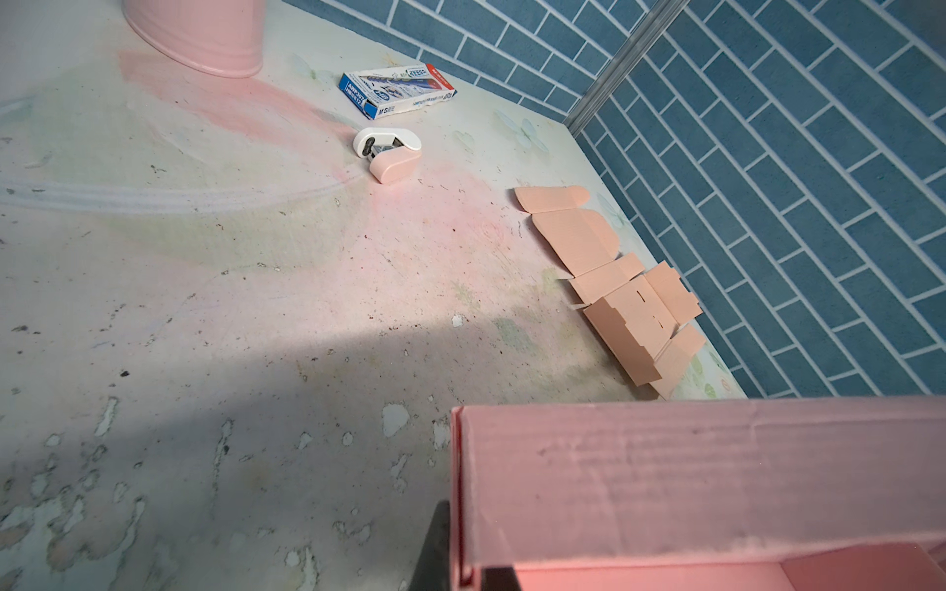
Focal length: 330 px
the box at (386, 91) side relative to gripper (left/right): left
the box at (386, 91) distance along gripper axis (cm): 39.1
